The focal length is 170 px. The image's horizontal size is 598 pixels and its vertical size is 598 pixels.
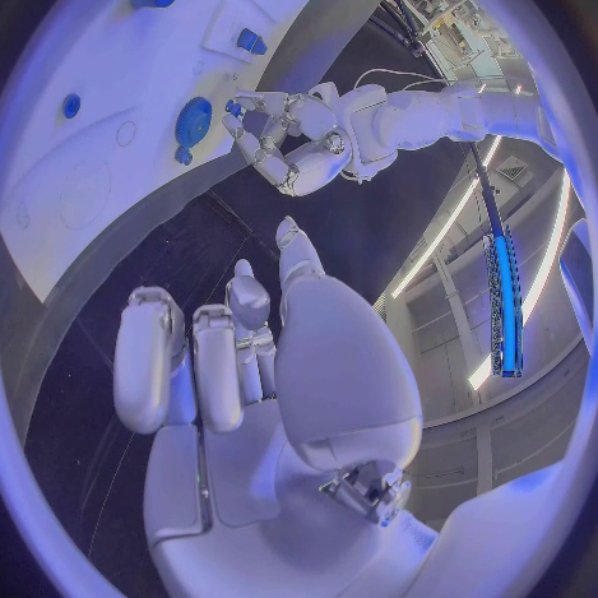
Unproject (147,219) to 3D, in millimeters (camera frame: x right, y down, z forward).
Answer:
(-243, -102, 203)

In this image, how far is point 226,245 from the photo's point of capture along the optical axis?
86.3 centimetres

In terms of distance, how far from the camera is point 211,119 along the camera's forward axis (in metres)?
0.17

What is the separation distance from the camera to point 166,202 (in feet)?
0.74

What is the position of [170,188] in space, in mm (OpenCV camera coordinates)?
(-211, -146, 215)

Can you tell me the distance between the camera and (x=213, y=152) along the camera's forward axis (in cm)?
26.7

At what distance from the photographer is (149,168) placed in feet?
0.49

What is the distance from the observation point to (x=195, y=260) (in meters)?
0.74

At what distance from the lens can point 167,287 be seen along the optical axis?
2.033 ft

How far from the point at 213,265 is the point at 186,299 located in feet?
0.63

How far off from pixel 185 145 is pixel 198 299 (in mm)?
640

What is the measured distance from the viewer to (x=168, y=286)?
0.63m

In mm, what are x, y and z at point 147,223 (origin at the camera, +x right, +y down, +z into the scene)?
(-248, -98, 207)

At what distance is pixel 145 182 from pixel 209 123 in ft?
0.36

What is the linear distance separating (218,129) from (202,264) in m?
0.63

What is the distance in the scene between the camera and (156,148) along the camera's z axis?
13.8 centimetres
